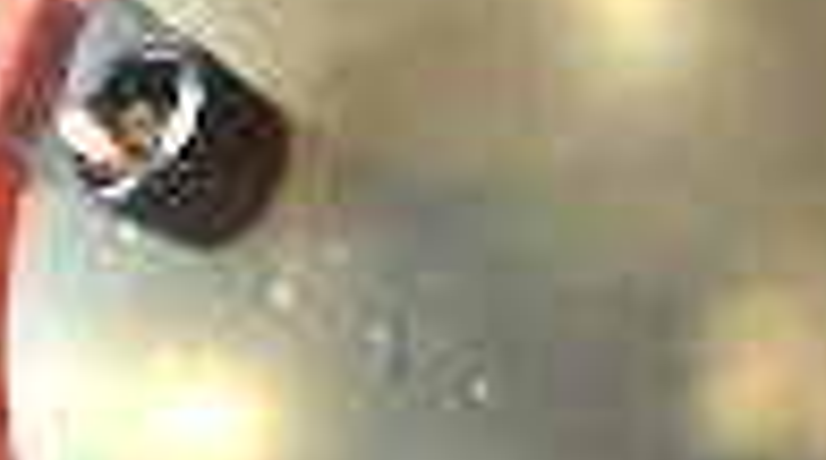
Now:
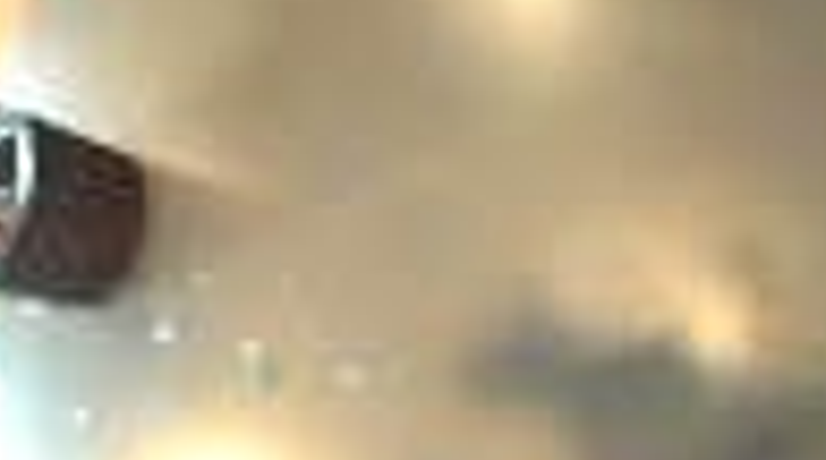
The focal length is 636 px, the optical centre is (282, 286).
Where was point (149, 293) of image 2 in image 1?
[271, 250]
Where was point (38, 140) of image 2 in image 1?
[207, 76]
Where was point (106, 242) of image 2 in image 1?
[242, 191]
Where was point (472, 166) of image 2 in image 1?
[630, 215]
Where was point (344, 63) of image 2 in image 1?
[519, 76]
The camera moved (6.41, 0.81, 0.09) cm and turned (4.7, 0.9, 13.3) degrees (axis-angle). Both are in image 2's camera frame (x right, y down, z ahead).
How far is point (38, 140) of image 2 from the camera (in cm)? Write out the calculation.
In image 1: (207, 76)
Lens distortion: too large to triangulate
Estimated depth ≈ 36.2 cm
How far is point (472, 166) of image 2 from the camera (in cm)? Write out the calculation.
In image 1: (630, 215)
Lens distortion: too large to triangulate
Estimated depth ≈ 28.5 cm
